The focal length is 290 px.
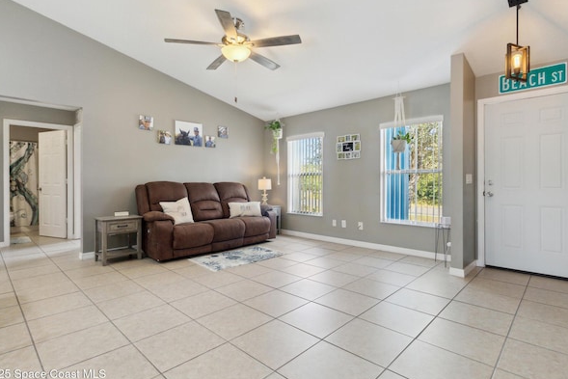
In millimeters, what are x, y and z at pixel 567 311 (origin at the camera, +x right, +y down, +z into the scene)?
(2499, 1080, 2615)

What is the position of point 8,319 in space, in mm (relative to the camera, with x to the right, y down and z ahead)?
(-2282, 1077, 2446)

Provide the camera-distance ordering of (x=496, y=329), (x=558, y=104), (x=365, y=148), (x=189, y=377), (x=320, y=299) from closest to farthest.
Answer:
(x=189, y=377) → (x=496, y=329) → (x=320, y=299) → (x=558, y=104) → (x=365, y=148)

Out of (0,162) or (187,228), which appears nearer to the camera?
(187,228)

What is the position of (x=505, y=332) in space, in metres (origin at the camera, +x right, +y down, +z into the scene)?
(1.70, 1.09, 2.27)

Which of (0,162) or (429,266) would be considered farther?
(0,162)

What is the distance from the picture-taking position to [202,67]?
15.3 feet

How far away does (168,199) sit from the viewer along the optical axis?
4.82 metres

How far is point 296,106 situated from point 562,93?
12.5 feet

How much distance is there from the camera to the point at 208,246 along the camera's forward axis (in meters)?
4.58

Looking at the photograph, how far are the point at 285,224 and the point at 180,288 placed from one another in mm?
3512

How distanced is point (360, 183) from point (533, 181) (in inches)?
90.9

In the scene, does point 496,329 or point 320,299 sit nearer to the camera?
point 496,329

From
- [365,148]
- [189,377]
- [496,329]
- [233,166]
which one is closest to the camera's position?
[189,377]

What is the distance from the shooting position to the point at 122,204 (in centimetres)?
468

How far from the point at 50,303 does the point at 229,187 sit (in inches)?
134

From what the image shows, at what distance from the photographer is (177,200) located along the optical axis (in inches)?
194

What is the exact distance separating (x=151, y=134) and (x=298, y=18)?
3124 millimetres

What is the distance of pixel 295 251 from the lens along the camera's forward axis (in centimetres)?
489

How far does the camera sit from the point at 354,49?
3.61m

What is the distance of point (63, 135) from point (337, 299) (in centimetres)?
623

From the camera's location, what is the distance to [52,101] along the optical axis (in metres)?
4.04

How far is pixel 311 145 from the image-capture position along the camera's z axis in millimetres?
5965
